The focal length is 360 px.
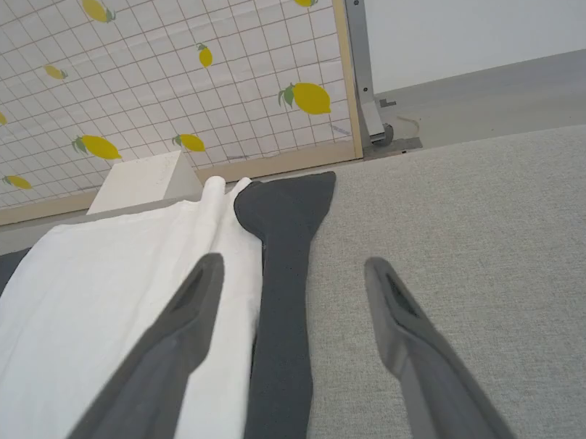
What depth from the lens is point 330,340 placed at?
264mm

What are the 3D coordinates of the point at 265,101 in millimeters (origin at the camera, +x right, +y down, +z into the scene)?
(-67, -279, 854)

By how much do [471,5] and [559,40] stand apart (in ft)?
0.857

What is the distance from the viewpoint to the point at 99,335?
0.318 m

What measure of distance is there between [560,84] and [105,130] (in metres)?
1.220

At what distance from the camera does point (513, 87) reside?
999mm

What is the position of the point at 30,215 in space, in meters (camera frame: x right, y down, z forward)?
(-0.898, -0.014, 1.177)

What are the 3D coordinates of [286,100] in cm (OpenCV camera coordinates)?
(-1.5, -28.0, 84.9)

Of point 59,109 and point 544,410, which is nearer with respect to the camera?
point 544,410

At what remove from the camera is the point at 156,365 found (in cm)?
6.2

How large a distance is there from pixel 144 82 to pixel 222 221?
0.601 metres

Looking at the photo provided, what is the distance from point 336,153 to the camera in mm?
955

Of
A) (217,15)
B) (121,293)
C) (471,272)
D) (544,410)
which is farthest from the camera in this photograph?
(217,15)

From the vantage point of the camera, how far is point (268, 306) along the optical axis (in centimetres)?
28.4

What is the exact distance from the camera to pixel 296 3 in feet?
2.301

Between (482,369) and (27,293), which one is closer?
(482,369)

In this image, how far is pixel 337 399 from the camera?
0.236m

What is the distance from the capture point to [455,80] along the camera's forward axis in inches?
39.19

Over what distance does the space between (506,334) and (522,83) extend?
991 millimetres

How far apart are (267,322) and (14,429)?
229 millimetres

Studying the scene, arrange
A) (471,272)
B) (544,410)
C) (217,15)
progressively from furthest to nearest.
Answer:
(217,15), (471,272), (544,410)

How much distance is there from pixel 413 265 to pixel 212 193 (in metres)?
0.227

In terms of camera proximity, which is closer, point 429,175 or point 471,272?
point 471,272
